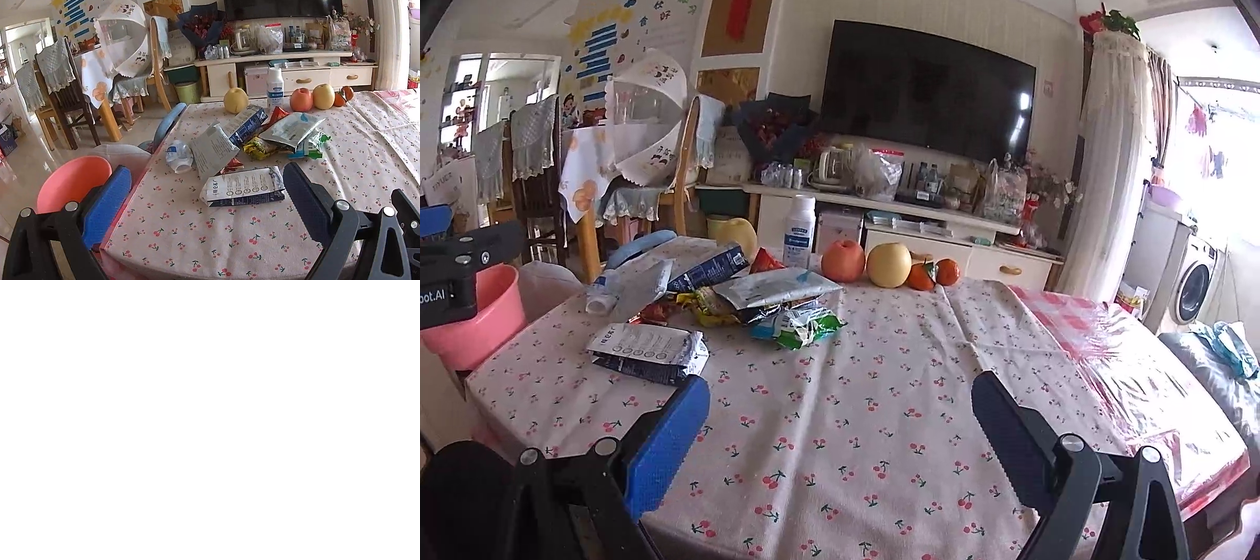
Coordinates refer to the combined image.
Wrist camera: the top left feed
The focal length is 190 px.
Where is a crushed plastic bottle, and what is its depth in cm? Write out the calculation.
Pixel: (179, 154)
Endpoints: (165, 160), (191, 152)
Size in the image = √((191 - 165)² + (160 - 152)²) = 27 px
Physical size ≈ 6.2 cm
Distance = focal length × physical size / size in the image = 190 × 6.2 / 27 = 43.6 cm
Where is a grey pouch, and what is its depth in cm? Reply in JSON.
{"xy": [213, 148], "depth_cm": 39.0}
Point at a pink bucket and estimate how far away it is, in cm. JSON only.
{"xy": [74, 182], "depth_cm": 37.4}
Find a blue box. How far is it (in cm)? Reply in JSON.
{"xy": [246, 123], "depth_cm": 42.2}
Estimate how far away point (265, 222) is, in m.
0.247
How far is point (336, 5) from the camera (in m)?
1.324
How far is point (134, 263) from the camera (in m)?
0.204
